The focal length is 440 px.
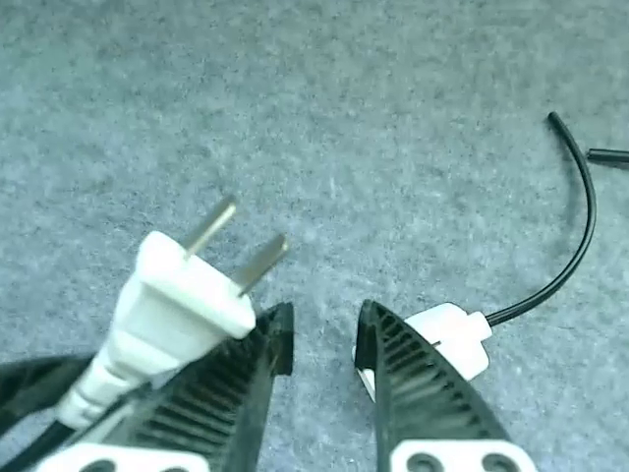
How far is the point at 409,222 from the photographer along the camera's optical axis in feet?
0.693

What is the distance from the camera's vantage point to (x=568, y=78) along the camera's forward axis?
0.224 m

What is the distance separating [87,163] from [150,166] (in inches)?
1.30

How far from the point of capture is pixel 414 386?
0.306 feet

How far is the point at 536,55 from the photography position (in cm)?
22.9

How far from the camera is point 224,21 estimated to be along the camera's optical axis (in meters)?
0.251

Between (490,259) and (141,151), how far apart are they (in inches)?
7.17

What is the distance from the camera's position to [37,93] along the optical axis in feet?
0.796

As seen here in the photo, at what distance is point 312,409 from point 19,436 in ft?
0.435

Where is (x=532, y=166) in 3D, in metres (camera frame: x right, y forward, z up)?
(0.099, 0.213, 0.034)

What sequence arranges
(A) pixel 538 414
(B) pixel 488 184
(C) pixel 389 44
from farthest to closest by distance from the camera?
(C) pixel 389 44
(B) pixel 488 184
(A) pixel 538 414

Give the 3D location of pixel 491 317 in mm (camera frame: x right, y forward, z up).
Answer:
(71, 191, -34)

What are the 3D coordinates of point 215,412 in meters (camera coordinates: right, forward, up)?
(-0.022, 0.087, -0.034)

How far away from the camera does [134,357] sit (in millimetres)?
101

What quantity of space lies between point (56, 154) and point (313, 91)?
138 mm

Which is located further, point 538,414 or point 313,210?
point 313,210

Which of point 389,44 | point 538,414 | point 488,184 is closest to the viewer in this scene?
point 538,414

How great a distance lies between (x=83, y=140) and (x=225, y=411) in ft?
0.660

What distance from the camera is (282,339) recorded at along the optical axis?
0.115 metres

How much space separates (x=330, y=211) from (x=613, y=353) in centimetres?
13.8

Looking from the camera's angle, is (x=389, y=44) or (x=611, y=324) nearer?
(x=611, y=324)

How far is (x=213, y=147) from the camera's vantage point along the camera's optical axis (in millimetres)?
230

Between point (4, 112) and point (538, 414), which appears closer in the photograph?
point (538, 414)
